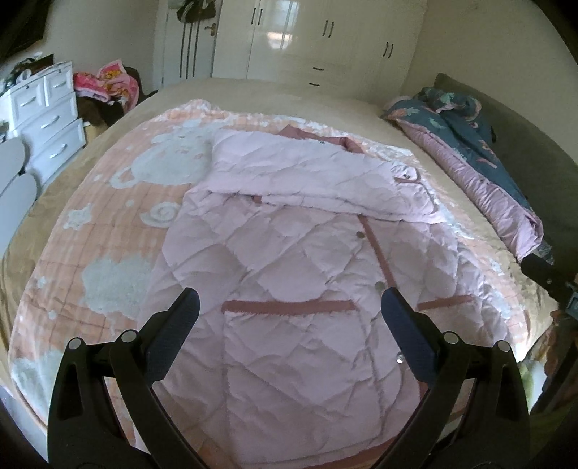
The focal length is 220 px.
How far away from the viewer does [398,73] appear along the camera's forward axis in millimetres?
2084

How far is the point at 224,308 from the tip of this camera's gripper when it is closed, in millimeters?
109

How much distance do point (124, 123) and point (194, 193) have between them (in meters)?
0.558

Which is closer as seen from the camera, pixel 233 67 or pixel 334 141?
pixel 334 141

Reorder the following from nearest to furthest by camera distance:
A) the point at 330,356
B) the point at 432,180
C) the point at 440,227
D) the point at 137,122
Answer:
the point at 330,356 < the point at 440,227 < the point at 137,122 < the point at 432,180

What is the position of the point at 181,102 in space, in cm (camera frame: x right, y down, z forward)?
(-44.8, -53.0, 74.0)

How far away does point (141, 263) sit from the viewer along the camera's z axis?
0.248 m

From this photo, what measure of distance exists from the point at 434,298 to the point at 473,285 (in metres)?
0.121

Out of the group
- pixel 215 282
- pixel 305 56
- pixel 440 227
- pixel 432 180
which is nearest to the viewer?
pixel 215 282

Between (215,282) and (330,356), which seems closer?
(330,356)

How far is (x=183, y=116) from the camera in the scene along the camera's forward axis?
579mm

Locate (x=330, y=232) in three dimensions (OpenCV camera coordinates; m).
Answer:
(0.062, 0.004, 0.329)

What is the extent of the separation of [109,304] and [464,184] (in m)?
1.113

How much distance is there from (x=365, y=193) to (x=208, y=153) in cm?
35.3

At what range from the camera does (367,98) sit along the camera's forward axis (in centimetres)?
236.6

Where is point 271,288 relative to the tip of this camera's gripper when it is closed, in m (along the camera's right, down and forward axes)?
(-0.019, 0.029, 0.107)

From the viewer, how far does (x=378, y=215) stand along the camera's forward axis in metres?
0.382

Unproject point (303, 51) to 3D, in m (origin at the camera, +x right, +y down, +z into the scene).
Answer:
(0.167, -2.009, 1.900)

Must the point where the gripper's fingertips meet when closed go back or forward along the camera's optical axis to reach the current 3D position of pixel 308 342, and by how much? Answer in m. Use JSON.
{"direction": "forward", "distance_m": 0.065}

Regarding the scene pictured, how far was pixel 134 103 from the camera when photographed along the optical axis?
1.416 metres

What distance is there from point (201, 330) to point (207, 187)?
0.220m

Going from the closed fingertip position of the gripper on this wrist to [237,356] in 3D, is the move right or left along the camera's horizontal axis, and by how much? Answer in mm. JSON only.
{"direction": "left", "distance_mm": 46}

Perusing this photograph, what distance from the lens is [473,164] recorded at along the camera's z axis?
70.9cm

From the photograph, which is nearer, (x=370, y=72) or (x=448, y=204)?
(x=448, y=204)

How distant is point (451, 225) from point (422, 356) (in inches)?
21.68

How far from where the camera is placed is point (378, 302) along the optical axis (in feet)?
0.820

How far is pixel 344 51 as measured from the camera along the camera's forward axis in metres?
1.901
